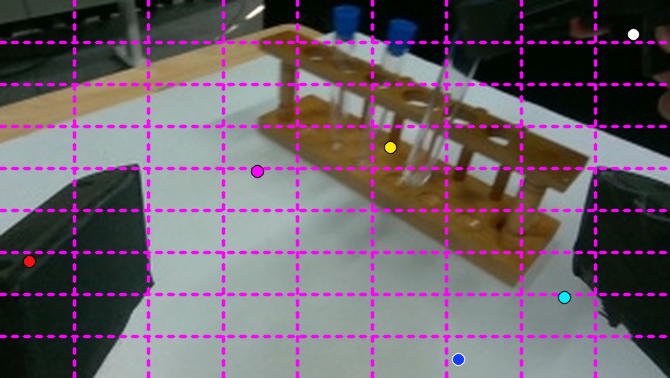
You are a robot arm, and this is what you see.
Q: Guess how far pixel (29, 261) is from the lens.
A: 63 mm
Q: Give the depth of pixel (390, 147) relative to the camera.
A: 391 mm
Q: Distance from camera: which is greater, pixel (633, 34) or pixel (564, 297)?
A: pixel (564, 297)
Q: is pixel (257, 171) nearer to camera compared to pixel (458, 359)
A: no
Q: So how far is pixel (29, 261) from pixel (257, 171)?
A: 313 mm
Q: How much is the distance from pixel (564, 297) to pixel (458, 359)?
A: 91 mm
